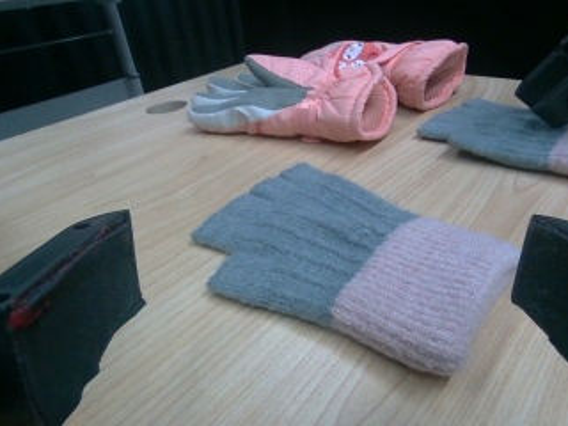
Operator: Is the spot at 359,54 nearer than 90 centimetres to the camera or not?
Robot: yes
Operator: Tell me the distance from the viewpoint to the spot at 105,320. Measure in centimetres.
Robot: approximately 8.0 centimetres
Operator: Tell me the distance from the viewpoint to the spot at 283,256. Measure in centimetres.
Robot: approximately 19.2 centimetres
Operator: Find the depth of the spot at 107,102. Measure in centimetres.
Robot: approximately 162.3 centimetres
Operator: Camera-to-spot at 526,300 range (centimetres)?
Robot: approximately 8.7 centimetres
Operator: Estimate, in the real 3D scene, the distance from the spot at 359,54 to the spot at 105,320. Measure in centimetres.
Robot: approximately 38.9 centimetres
